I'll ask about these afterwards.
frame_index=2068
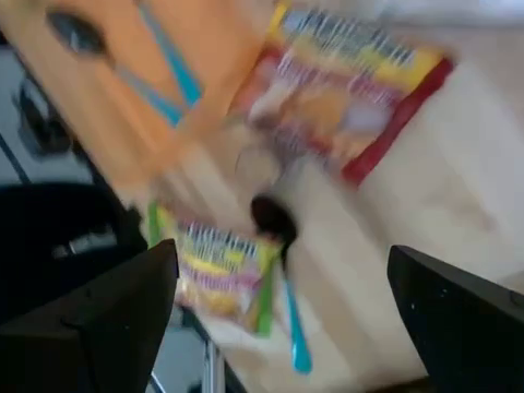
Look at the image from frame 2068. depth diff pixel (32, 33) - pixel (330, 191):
70 mm
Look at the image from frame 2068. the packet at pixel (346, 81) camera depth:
231 mm
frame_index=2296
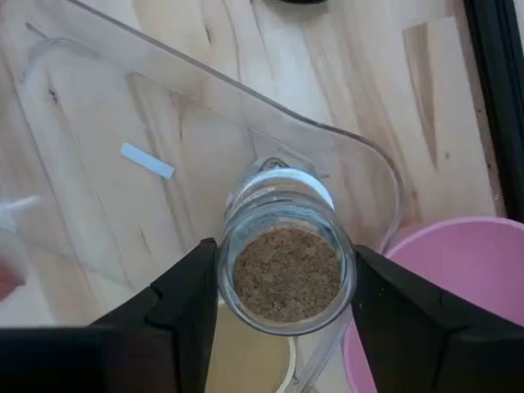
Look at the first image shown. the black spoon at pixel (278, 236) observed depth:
336 mm
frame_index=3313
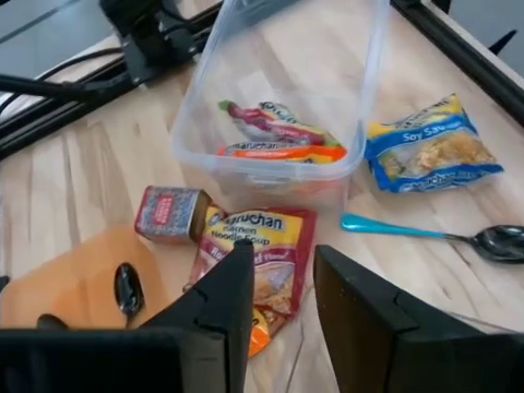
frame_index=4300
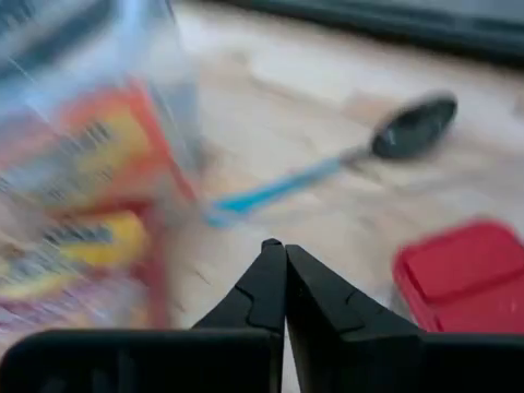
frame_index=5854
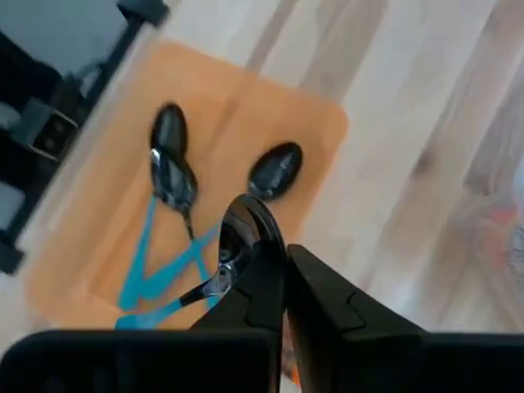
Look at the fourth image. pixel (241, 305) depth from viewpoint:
67 mm
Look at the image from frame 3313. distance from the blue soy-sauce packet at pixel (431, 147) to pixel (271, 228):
197 mm
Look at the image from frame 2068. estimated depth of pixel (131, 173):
409 mm
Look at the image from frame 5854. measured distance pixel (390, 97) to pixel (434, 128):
50 mm
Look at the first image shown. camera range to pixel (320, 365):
364 mm
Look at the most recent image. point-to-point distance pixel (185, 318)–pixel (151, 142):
170 mm
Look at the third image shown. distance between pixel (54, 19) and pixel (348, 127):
2826 mm
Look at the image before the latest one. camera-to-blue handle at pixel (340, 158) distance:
286 mm
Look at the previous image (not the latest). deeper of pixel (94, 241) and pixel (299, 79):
pixel (299, 79)
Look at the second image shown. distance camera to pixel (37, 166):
253 mm
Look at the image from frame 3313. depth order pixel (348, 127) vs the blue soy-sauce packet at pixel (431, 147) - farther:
pixel (348, 127)
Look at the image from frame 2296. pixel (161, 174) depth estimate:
260 mm
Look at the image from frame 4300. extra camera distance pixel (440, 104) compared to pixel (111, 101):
55 mm
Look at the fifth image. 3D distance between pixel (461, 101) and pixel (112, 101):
351 mm
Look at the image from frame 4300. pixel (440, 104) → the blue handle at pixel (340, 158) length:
81 mm
